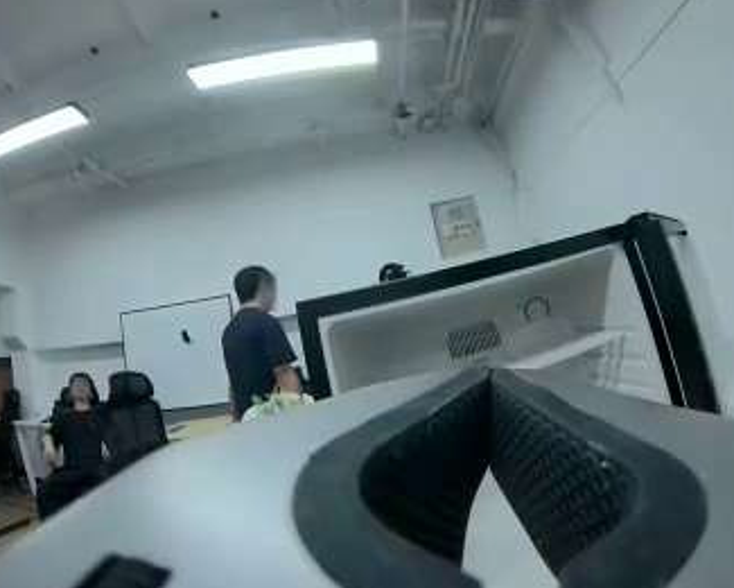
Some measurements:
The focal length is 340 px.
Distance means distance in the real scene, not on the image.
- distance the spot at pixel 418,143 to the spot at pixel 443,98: 565 mm
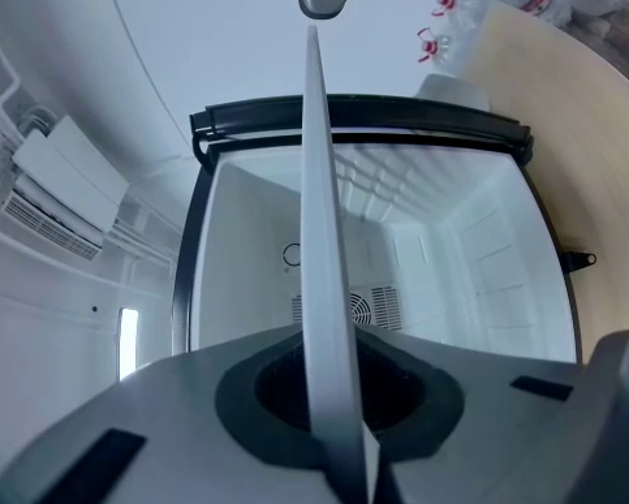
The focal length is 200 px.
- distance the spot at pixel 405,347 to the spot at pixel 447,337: 353 mm
